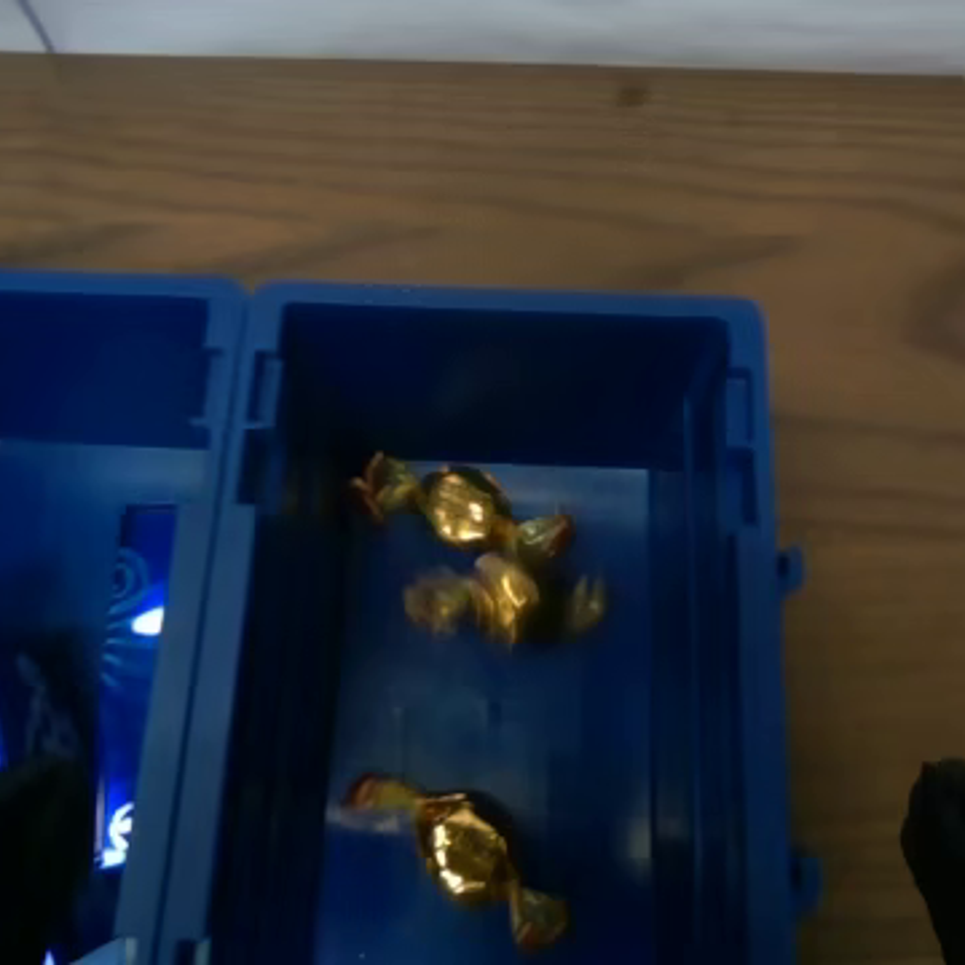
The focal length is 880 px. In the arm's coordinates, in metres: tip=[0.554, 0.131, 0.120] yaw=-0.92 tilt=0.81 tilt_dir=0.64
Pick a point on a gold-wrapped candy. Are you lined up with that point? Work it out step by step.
Gold-wrapped candy: pixel (462, 840)
Spot straight below the gripper: (500, 769)
Gap right in the image ≈ -0.009 m
Gap up in the image ≈ -0.016 m
Image right, in the arm's axes = (cos(yaw), sin(yaw)) = (cos(-0.92), sin(-0.92)) = (0.606, -0.796)
Image up, in the arm's axes = (-sin(yaw), cos(yaw)) = (0.796, 0.606)
Move = gap right * image right + gap up * image up = -0.009 * (0.606, -0.796) + (-0.016) * (0.796, 0.606) = (-0.018, -0.003) m
Goal = tip + move = (0.554, 0.131) + (-0.018, -0.003) = (0.536, 0.128) m
Distance to move = sqrt((-0.018)^2 + (-0.003)^2) = 0.018 m
Lined up (within 0.02 m)? 0.018 < 0.02, so yes
